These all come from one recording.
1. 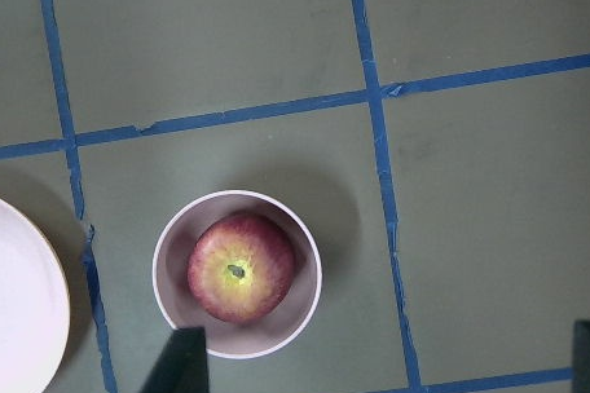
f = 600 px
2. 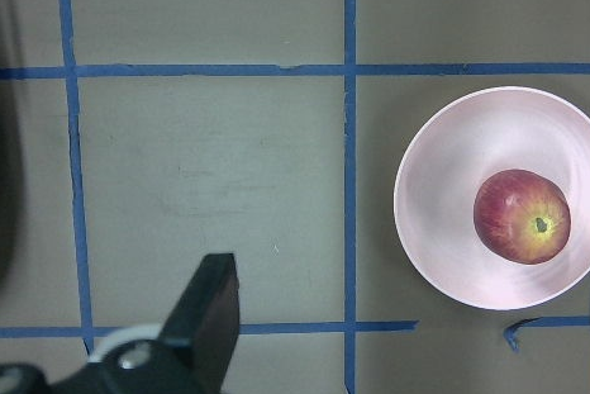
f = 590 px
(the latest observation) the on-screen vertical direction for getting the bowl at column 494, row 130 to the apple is down
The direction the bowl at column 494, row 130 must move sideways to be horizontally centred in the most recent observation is left.
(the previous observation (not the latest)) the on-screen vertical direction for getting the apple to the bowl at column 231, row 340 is down
